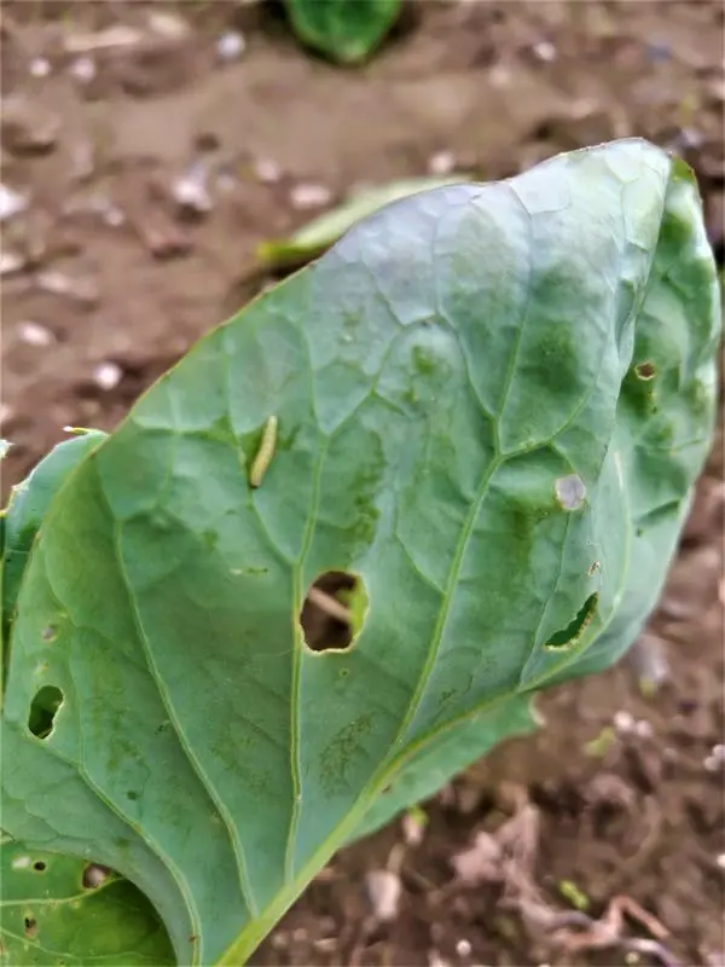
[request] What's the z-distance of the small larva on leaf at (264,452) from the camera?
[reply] 23.8 centimeters
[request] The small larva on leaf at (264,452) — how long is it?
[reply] 1.1 centimeters
